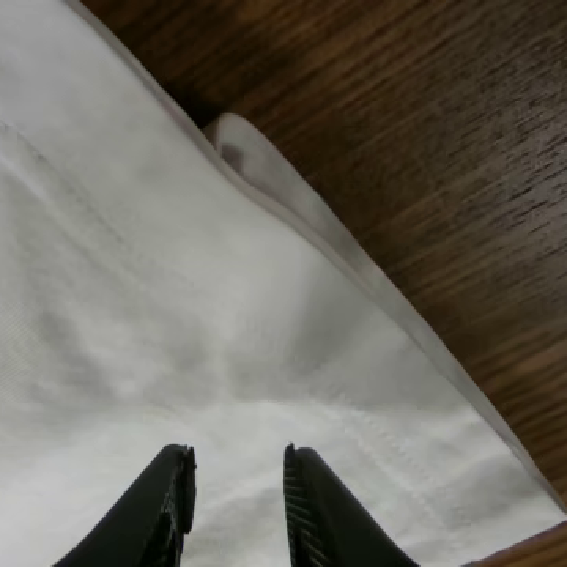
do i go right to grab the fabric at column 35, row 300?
No
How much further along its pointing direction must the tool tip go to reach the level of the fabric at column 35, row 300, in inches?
0.9
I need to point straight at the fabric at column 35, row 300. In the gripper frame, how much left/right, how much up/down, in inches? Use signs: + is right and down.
[-1.7, -0.9]
